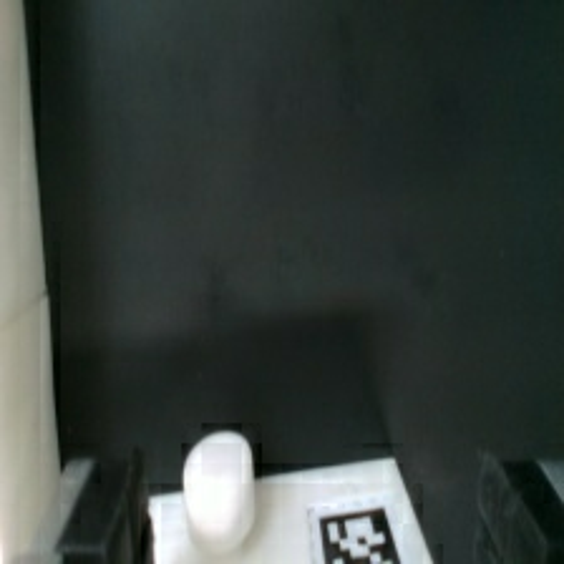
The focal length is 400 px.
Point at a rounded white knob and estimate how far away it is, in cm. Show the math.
Location: (220, 484)
Endpoints: (185, 493), (253, 493)
Apparent size = 253 - 185 = 68 px
Actual size ~ 1.8 cm
Depth = focal length * actual size / apparent size = 400 * 1.8 / 68 = 10.6 cm
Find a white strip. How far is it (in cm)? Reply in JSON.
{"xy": [18, 253], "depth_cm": 10.9}
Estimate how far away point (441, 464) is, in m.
0.137
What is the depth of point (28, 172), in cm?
11.3
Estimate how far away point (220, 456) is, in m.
0.111
